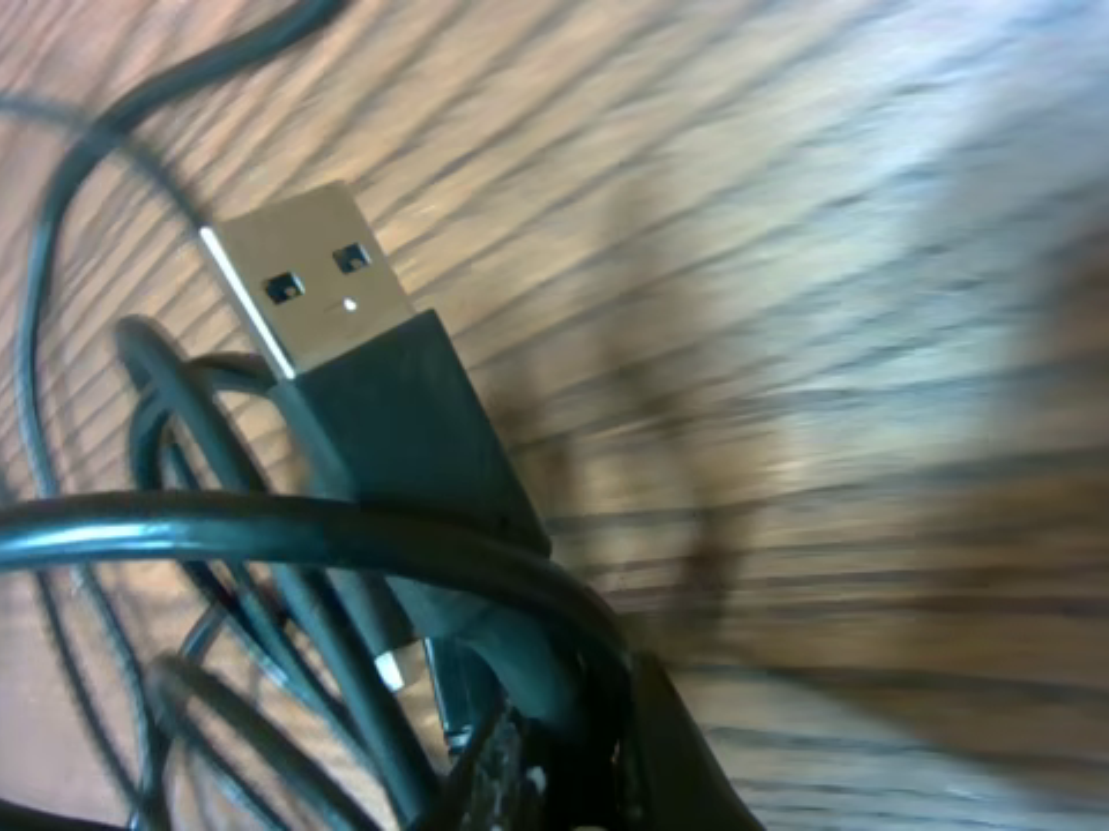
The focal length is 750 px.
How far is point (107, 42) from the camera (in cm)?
15.7
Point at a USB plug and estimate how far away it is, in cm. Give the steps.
Pixel: (322, 275)
Edges: (271, 206), (350, 349)
Span in pixels = √((350 − 271)² + (349 − 206)²) = 163 px
Physical span ≈ 1.8 cm
Depth = focal length × physical span ÷ span in pixels = 750 × 1.8 ÷ 163 = 8.3 cm
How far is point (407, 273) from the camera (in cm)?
12.2
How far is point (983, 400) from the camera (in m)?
0.080
